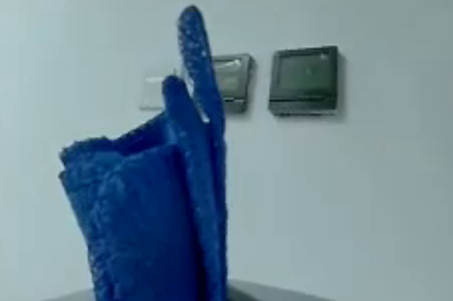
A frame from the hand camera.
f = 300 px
Q1. Width of the panels please.
a. 0.09 metres
b. 0.18 metres
c. 0.35 metres
A1. a

Q2. From where this photo was taken, how far away is the panels?
a. 0.19 metres
b. 0.36 metres
A2. b

